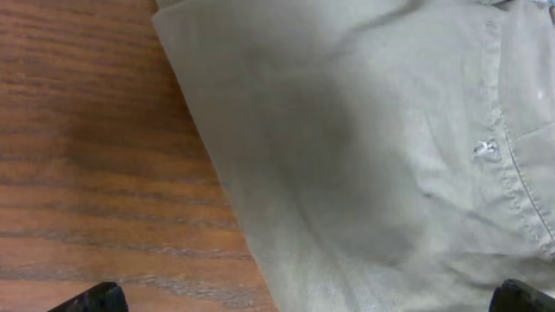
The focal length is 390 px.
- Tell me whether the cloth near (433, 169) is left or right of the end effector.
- Right
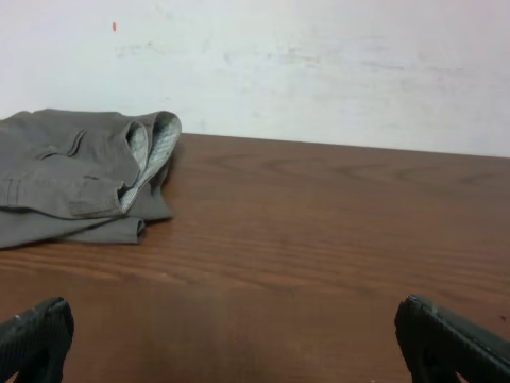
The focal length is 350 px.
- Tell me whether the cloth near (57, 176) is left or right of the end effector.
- Left
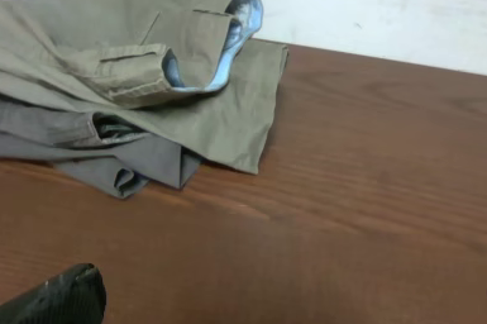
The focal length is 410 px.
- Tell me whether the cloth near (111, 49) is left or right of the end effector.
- Left
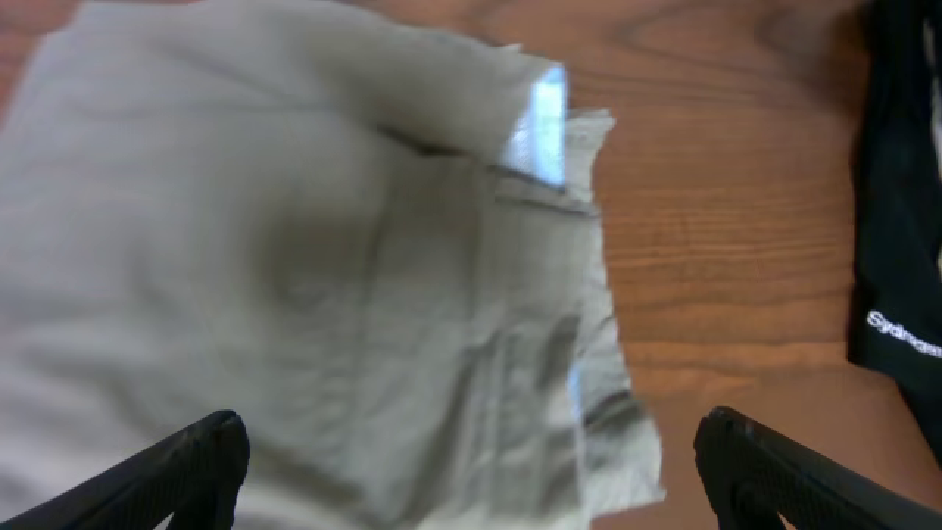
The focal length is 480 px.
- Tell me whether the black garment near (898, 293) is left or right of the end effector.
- Right
